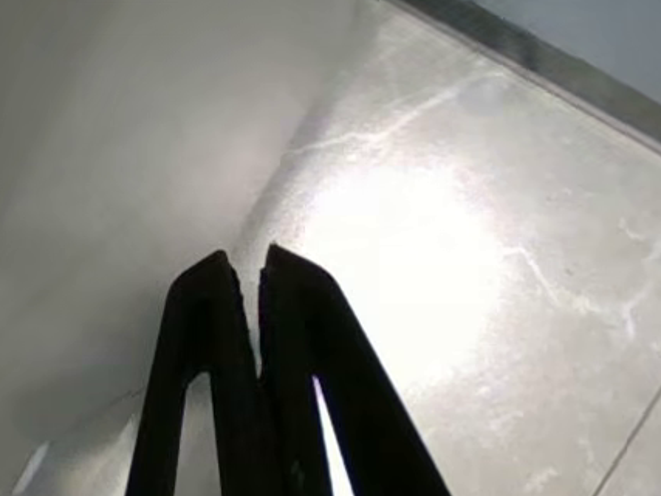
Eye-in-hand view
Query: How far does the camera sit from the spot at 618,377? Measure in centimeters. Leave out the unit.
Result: 90.4
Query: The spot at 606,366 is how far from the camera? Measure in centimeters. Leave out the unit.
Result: 90.5
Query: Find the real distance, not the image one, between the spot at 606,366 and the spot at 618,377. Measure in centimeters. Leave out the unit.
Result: 1.4
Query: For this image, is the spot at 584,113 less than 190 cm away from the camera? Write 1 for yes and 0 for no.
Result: 1
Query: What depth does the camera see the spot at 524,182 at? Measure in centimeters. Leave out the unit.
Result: 91.1
